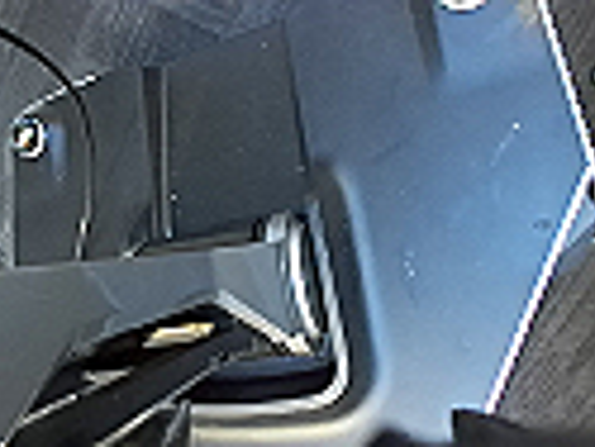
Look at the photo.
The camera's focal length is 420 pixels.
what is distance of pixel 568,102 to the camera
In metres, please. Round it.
I'd estimate 0.37 metres.
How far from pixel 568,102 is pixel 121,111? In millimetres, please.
458 millimetres
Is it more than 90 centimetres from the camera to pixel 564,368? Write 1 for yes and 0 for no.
0
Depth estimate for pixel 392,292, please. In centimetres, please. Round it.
I'd estimate 37 centimetres.
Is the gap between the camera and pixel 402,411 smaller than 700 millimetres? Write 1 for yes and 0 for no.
1
